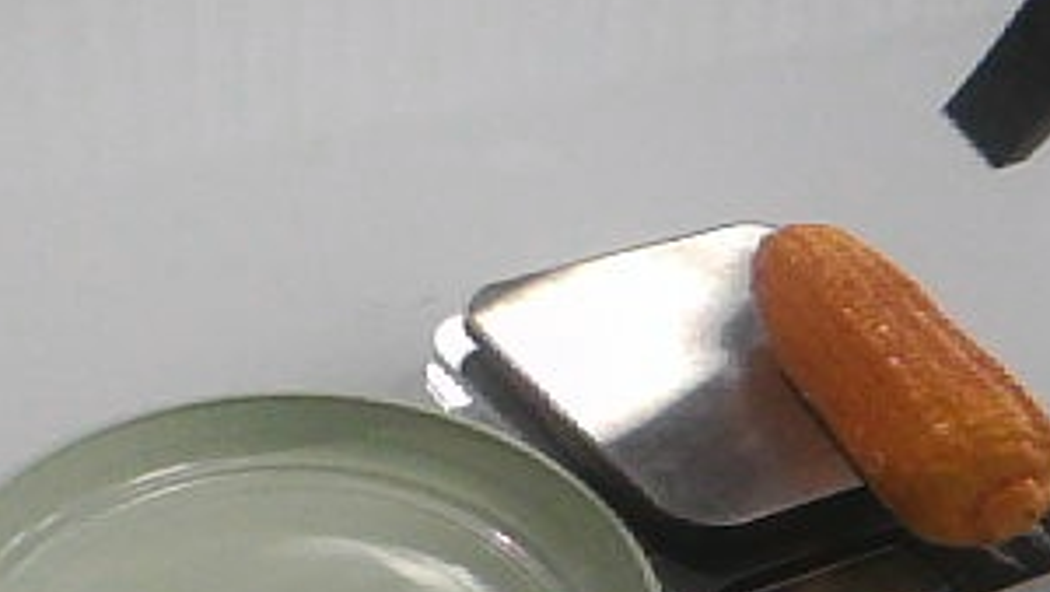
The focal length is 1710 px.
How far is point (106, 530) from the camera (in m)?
0.500
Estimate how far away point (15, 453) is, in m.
0.555
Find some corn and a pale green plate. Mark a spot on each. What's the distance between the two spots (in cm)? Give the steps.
Corn: at (946, 439), depth ≈ 45.0 cm
Pale green plate: at (355, 548), depth ≈ 50.5 cm
Offset in the image plane ≈ 15.8 cm
Depth offset = 50.5 − 45.0 = 5.5 cm
Straight-line distance = √(offset in the image plane² + depth offset²) = √(15.8² + 5.5²) = 16.7 cm
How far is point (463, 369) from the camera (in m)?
0.555
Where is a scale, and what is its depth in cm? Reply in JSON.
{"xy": [621, 362], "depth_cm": 53.6}
